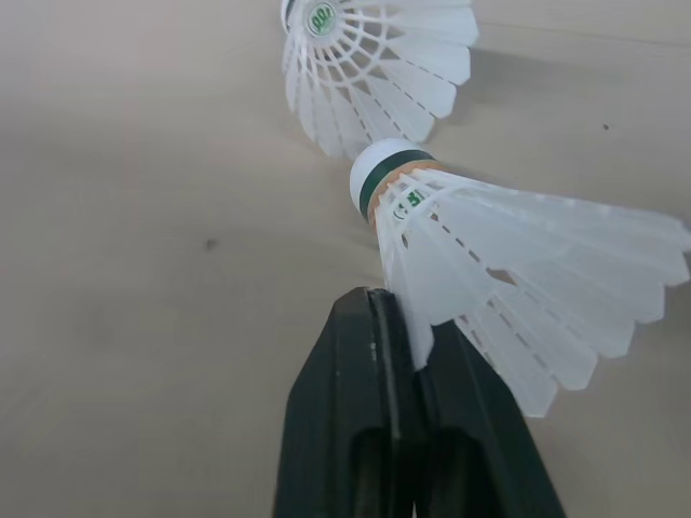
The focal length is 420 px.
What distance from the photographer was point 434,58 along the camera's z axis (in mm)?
144

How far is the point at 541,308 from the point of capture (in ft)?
0.305

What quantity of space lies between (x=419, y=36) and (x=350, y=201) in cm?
6.6

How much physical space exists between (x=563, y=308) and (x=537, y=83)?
0.331 feet

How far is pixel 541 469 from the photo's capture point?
0.057 metres

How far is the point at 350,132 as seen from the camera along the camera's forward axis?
0.141 m

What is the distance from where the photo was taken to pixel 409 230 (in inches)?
3.98

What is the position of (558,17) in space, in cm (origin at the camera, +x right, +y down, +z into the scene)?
(9.0, -10.3, 17.7)

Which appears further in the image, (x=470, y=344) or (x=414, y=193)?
(x=414, y=193)

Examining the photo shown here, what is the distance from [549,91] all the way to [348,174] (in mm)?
83

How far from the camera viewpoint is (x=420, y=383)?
0.206ft

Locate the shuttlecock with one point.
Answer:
(485, 260)

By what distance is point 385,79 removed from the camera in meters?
0.146

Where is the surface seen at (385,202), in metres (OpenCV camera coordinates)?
(0.010, -0.015, 0.110)

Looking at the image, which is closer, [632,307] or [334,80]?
[632,307]

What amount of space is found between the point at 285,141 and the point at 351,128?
0.076 ft

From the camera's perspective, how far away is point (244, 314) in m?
0.106

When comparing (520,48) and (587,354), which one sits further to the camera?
(520,48)
